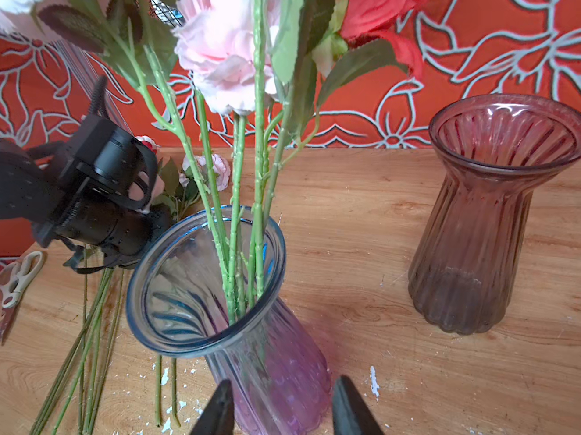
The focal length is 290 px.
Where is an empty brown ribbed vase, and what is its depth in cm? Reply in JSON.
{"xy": [480, 224], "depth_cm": 24.0}
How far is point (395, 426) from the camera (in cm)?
28.9
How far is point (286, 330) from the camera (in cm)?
22.5
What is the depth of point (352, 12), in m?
0.14
